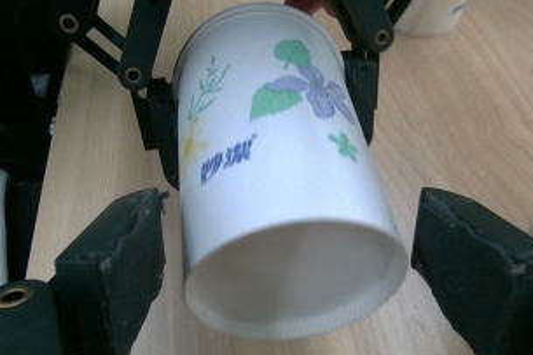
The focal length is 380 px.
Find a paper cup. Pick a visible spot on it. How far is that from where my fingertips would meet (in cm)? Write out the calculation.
Where the fingertips would meet: at (287, 214), depth ≈ 11.2 cm
Paper cup: at (296, 259), depth ≈ 7.9 cm
Ahead = object depth − fingertip depth = 7.9 − 11.2 = -3.3 cm
Right of the fingertips ≈ -0.1 cm
Down from the fingertips ≈ 0.7 cm
Straight-line distance = √(ahead² + right² + down²) = √((-3.3)² + (-0.1)² + 0.7²) = 3.4 cm
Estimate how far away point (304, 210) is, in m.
0.070
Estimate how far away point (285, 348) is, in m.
0.182
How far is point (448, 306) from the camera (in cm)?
8.5
